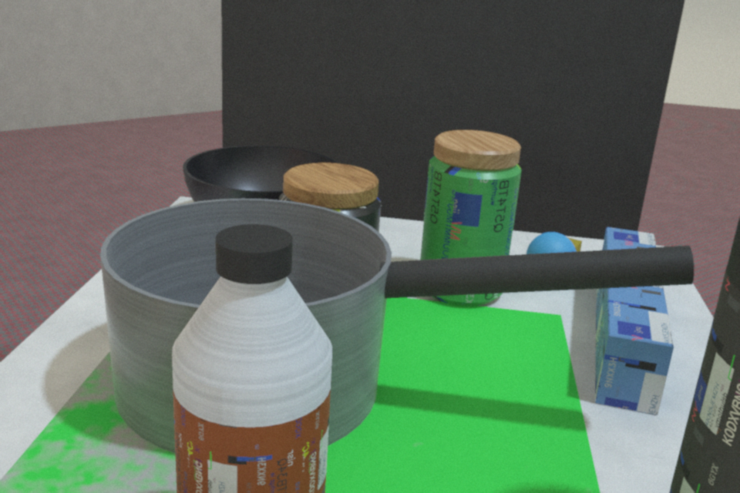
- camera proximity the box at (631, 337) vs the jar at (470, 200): The box.
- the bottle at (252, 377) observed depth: 12.0 inches.
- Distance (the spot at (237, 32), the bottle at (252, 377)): 28.5 inches.
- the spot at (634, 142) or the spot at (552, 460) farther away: The spot at (634, 142).
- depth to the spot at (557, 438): 18.9 inches.
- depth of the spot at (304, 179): 23.8 inches.
